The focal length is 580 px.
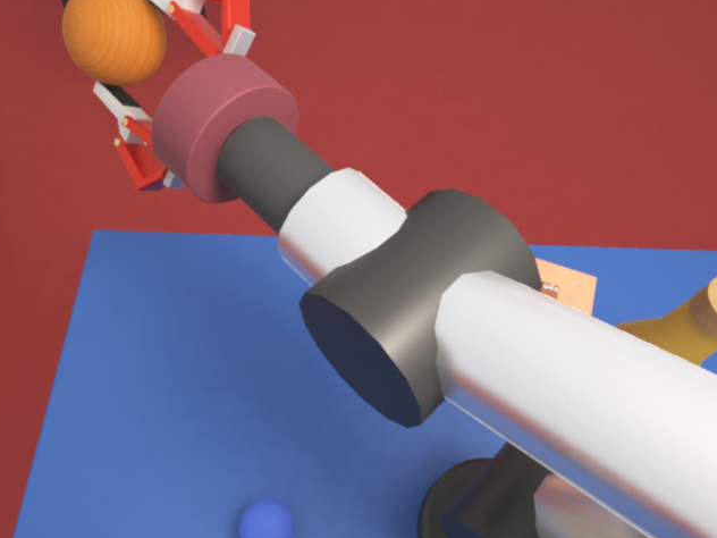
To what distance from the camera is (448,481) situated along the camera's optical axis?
0.43 m

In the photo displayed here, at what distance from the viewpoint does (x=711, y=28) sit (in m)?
2.18

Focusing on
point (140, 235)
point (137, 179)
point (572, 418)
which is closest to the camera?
point (572, 418)

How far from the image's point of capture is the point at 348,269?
0.25 metres

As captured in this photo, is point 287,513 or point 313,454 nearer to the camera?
point 287,513

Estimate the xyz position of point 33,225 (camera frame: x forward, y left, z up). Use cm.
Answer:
(155.5, 88.2, 11.9)

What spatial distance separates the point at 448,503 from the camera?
1.387 ft

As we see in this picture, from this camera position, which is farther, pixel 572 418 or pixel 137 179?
pixel 137 179

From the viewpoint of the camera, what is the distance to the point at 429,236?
25.3 cm

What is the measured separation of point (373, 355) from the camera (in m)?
0.24

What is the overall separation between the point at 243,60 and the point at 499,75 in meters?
1.84

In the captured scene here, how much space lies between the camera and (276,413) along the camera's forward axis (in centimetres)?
48.0

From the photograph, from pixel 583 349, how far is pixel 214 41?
249 mm

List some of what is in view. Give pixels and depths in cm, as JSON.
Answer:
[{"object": "ball", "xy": [267, 521], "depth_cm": 40.3}]

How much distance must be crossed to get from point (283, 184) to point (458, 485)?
0.27m

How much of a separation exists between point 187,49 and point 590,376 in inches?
79.03

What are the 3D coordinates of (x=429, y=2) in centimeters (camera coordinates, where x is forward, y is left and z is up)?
(214.0, -26.3, 98.9)

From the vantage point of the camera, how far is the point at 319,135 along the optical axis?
1.78m
